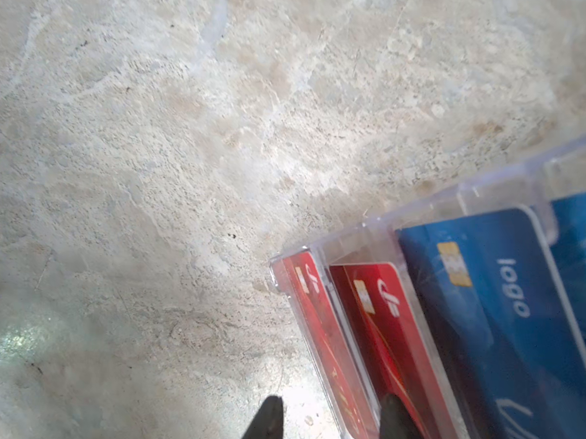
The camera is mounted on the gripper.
Operator: So how far away from us is the surface at (x=217, y=232) in this picture (centimeters)? Answer in a sentence.
Robot: The surface at (x=217, y=232) sits about 17.4 centimeters away.
Operator: From this vantage point, how far off is the surface at (x=411, y=387) (centimeters)? Answer in a sentence.
Robot: It's roughly 9.5 centimeters from the lens.
Operator: How distant is the surface at (x=217, y=232) from the surface at (x=220, y=305) (centimeters)? Tell me briefly.
Robot: Roughly 3.6 centimeters.
Operator: For this image, determine the depth of the surface at (x=220, y=305). In centimeters, please. Answer in a sentence.
Robot: The depth is 17.6 centimeters.
Operator: closer one? the surface at (x=573, y=20) / the surface at (x=180, y=385)
Tell me briefly.
Robot: Going with the surface at (x=573, y=20).
Operator: Which is farther from the spot the photo was taken from, the surface at (x=407, y=330) or the surface at (x=32, y=44)? Answer in a sentence.
Robot: The surface at (x=32, y=44) is the more distant one.
Operator: What is the distance between the surface at (x=407, y=330) and the surface at (x=573, y=20), measured point to point (centimeters)? Answer in a sentence.
Robot: I'd say 14.1 centimeters.
